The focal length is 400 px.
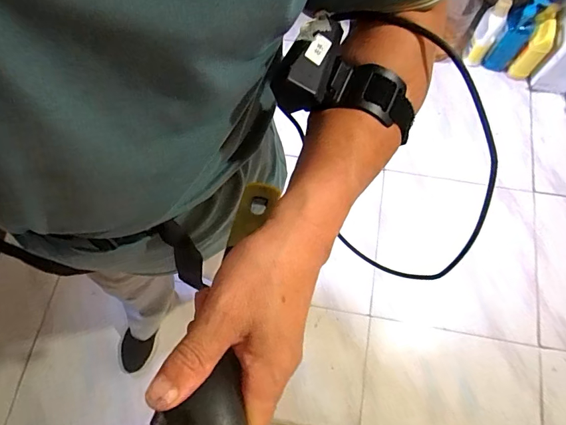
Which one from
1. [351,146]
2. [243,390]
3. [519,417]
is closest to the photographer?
[243,390]

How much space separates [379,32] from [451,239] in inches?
55.06

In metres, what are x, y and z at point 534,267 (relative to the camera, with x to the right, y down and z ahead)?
(0.781, 0.170, 1.287)

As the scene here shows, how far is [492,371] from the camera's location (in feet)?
3.999

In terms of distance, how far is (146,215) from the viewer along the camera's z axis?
1.024 feet

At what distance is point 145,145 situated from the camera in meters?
0.267

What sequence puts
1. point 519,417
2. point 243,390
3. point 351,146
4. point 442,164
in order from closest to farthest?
point 243,390, point 351,146, point 519,417, point 442,164

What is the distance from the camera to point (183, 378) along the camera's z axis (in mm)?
210

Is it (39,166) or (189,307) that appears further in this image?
(189,307)

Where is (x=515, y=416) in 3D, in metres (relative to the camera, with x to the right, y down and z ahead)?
(0.659, 0.577, 1.180)

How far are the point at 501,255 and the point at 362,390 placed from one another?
0.606 m

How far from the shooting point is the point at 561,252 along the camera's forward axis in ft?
4.225

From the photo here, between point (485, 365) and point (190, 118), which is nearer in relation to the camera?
point (190, 118)

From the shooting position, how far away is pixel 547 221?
1.330 meters

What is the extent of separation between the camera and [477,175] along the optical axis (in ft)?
4.703

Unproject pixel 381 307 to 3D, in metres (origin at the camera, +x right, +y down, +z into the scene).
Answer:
(0.307, 0.298, 1.289)

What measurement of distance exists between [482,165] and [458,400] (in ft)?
2.517

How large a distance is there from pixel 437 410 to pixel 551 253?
60.0cm

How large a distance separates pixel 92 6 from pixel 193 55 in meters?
0.055

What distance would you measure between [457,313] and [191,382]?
1.230m

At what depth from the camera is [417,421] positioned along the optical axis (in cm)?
116.8

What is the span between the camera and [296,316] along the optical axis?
23.2cm

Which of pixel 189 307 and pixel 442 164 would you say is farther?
pixel 442 164
